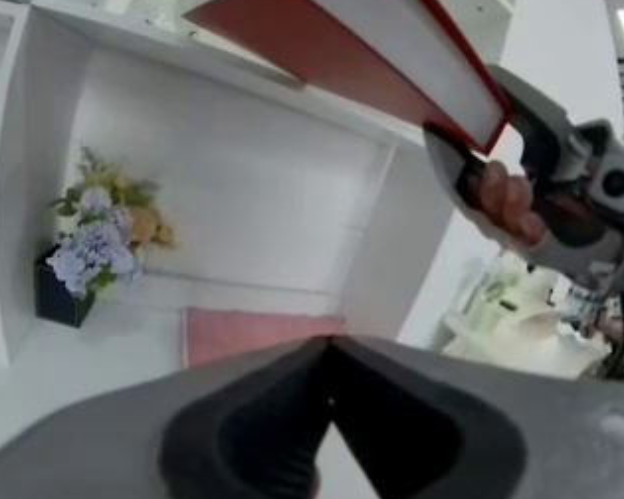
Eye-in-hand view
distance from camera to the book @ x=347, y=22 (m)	0.082
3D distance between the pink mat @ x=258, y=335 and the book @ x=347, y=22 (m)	0.671
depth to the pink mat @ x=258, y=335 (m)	0.680
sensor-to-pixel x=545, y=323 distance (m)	1.211
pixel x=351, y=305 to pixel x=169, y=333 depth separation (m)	0.186
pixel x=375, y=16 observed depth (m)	0.083
